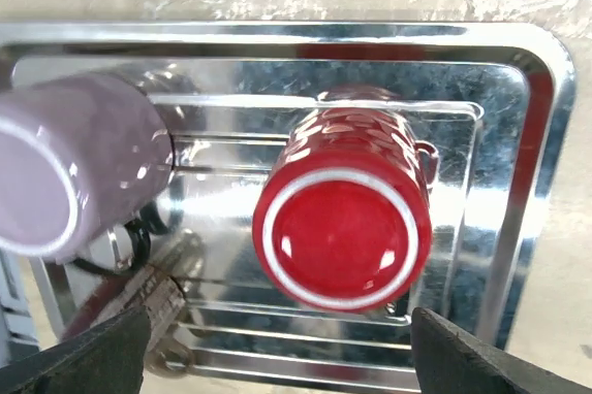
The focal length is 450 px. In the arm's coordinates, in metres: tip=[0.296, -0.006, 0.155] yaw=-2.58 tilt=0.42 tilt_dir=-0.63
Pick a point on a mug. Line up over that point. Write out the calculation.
Mug: at (340, 224)
Where the gripper would land: (305, 243)
Offset right in the picture ~ 0.015 m
Offset up in the picture ~ 0.011 m
Picture right, in the arm's axes = (cos(yaw), sin(yaw)) = (cos(-2.58), sin(-2.58)) = (-0.846, -0.533)
Picture up, in the arm's axes = (-sin(yaw), cos(yaw)) = (0.533, -0.846)
Move = offset right * picture right + offset up * picture up = 0.015 * (-0.846, -0.533) + 0.011 * (0.533, -0.846) = (-0.007, -0.017) m
New position = tip + move = (0.296, -0.006) + (-0.007, -0.017) = (0.289, -0.023) m
Distance to move = sqrt((-0.007)**2 + (-0.017)**2) = 0.018 m
Lined up before the move (within 0.02 m)? 0.018 < 0.02, so yes
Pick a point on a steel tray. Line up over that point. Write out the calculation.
Steel tray: at (480, 75)
Where the gripper would land: (305, 243)
Offset right in the picture ~ 0.081 m
Offset up in the picture ~ 0.067 m
Picture right, in the arm's axes = (cos(yaw), sin(yaw)) = (cos(-2.58), sin(-2.58)) = (-0.846, -0.533)
Picture up, in the arm's axes = (-sin(yaw), cos(yaw)) = (0.533, -0.846)
Move = offset right * picture right + offset up * picture up = 0.081 * (-0.846, -0.533) + 0.067 * (0.533, -0.846) = (-0.033, -0.100) m
New position = tip + move = (0.296, -0.006) + (-0.033, -0.100) = (0.263, -0.106) m
Distance to move = sqrt((-0.033)**2 + (-0.100)**2) = 0.105 m
Lined up before the move (within 0.02 m)? 0.105 >= 0.02, so no
